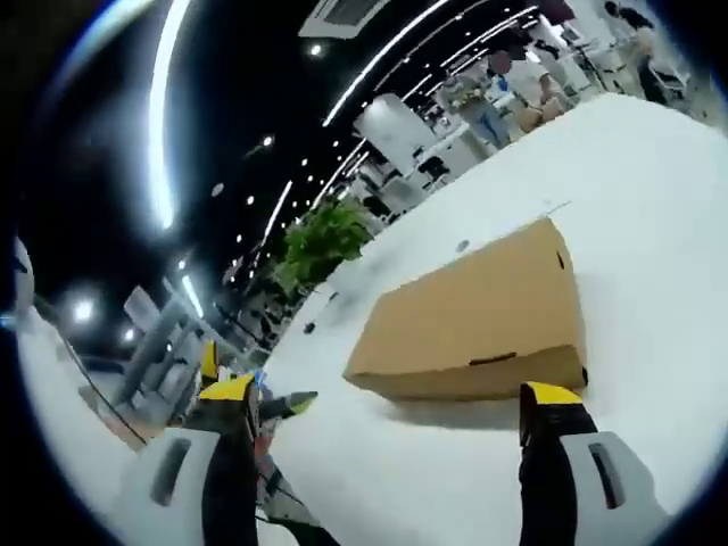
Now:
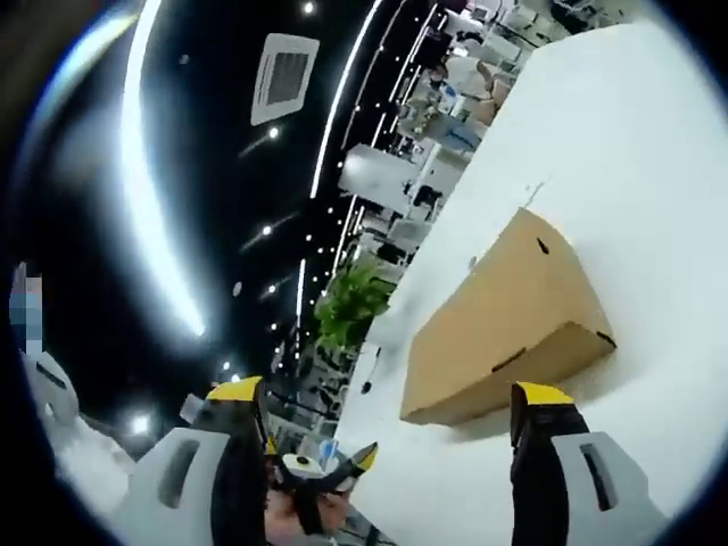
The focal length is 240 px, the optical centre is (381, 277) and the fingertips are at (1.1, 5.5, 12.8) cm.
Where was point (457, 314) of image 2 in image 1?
[436, 292]
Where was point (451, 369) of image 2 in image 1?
[417, 344]
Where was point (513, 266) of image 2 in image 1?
[518, 268]
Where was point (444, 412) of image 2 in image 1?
[392, 385]
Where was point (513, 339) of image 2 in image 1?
[497, 341]
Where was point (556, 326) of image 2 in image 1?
[555, 344]
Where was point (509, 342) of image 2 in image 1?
[492, 342]
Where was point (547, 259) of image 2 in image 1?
[559, 274]
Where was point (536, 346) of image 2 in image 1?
[527, 355]
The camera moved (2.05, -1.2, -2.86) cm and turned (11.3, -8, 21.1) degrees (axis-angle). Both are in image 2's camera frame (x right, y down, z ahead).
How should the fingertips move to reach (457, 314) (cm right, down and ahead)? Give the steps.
In image 1: (436, 292)
Lens distortion: too large to triangulate
Depth ≈ 29.0 cm
Right of the camera ≈ 9.7 cm
Down from the camera ≈ 4.7 cm
Offset = (right, down, depth) − fingertips = (9.7, 4.7, 29.0) − (1.1, 5.5, 12.8) = (8.6, -0.8, 16.2) cm
Between the fingers? no
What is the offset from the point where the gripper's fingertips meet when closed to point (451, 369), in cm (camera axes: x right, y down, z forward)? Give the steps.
In image 1: (417, 344)
Lens distortion: too large to triangulate
Depth ≈ 24.5 cm
Right of the camera ≈ 7.7 cm
Down from the camera ≈ 10.2 cm
Offset = (right, down, depth) − fingertips = (7.7, 10.2, 24.5) − (1.1, 5.5, 12.8) = (6.6, 4.7, 11.7) cm
Between the fingers? no
